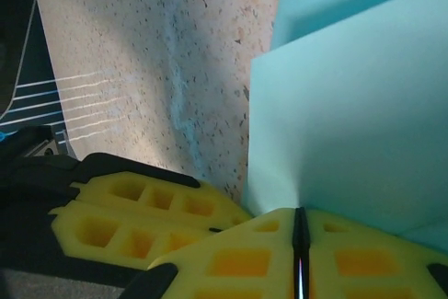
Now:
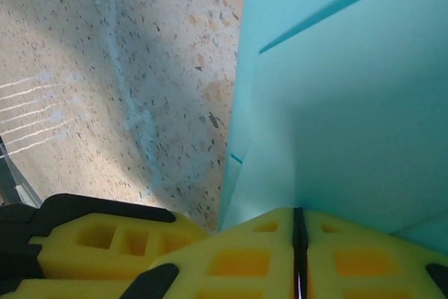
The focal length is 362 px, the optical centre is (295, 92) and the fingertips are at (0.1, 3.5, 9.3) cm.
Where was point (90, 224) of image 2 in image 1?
[123, 180]
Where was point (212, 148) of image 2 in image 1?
[244, 123]
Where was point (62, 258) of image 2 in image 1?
[96, 201]
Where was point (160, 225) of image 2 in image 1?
[185, 189]
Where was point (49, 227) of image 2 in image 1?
[87, 177]
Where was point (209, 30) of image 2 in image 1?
[250, 2]
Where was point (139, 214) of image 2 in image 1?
[167, 178]
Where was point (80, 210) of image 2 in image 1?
[115, 167]
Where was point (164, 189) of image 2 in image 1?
[196, 168]
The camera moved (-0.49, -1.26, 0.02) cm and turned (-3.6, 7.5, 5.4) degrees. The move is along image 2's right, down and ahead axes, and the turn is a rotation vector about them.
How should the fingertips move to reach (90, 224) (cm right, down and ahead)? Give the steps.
Match in image 1: (123, 180)
Lens distortion: small
Corrected for the turn = (123, 180) rotated by (3.6, -7.5, -5.4) degrees = (73, 181)
Parallax in y = 181 − 224 = -43 px
Pixels from centre = 181 − 92 = 89 px
Depth = (focal length × move down − pixels from centre × move ahead) / parallax = (362 × (-1.26) − 89 × 0.02) / (-43) = (-456.12 − 1.78) / (-43) = -457.9 / (-43) = 10.6 cm
Right of the camera ≈ -6.1 cm
Down from the camera ≈ 4.0 cm
Offset = (right, down, depth) − fingertips = (-6.1, 4.0, 10.6) − (0.1, 3.5, 9.3) = (-6.2, 0.5, 1.3) cm
Would the fingertips close on that exact spot? no
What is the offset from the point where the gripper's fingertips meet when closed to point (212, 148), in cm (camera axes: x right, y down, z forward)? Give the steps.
Match in image 1: (244, 123)
Lens distortion: small
Corrected for the turn = (244, 123) rotated by (3.6, -7.5, -5.4) degrees = (197, 108)
Parallax in y = 108 − 148 = -40 px
Pixels from centre = 108 − 92 = 16 px
Depth = (focal length × move down − pixels from centre × move ahead) / parallax = (362 × (-1.26) − 16 × 0.02) / (-40) = (-456.12 − 0.32) / (-40) = -456.44 / (-40) = 11.4 cm
Right of the camera = (x − centre x) × depth / focal length = (212 − 295) × 11.4 / 362 = -2.6 cm
Down from the camera = (y − centre y) × depth / focal length = (148 − 92) × 11.4 / 362 = 1.8 cm
Offset = (right, down, depth) − fingertips = (-2.6, 1.8, 11.4) − (0.1, 3.5, 9.3) = (-2.7, -1.7, 2.1) cm
Would the fingertips close on that exact spot? no
